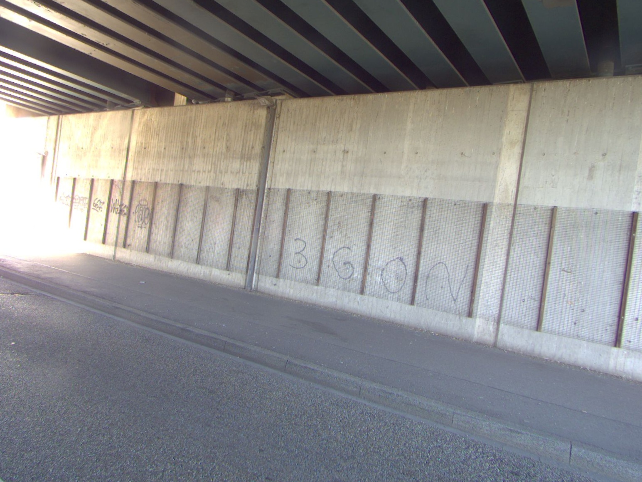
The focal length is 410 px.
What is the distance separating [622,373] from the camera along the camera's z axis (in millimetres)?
6382

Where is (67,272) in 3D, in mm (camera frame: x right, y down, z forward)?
(-5956, 698, 9355)

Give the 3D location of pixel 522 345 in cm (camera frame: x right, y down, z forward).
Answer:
(340, 170, 703)

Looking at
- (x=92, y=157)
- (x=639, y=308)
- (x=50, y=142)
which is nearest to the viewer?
(x=639, y=308)

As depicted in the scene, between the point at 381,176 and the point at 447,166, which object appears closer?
the point at 447,166

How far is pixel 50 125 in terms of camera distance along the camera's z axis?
14.9 m

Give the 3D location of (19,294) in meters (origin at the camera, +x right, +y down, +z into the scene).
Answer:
(-5.47, 0.93, 7.21)

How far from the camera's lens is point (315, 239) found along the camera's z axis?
909 cm

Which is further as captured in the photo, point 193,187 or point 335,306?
point 193,187

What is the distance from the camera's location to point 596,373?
636 centimetres

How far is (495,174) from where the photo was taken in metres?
7.44

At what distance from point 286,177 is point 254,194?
978mm

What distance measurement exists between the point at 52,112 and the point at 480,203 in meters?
16.9

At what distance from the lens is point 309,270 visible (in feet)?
29.9

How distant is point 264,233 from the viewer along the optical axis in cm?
980

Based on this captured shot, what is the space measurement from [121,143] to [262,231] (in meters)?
6.33

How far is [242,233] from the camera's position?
1008 centimetres

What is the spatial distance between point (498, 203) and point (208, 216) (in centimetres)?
692

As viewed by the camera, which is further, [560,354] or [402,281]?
[402,281]

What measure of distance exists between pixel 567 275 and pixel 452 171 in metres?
2.55

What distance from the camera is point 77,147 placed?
14.0m

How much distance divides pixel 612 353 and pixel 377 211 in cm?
448

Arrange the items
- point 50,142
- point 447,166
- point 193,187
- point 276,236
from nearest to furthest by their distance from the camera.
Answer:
point 447,166, point 276,236, point 193,187, point 50,142
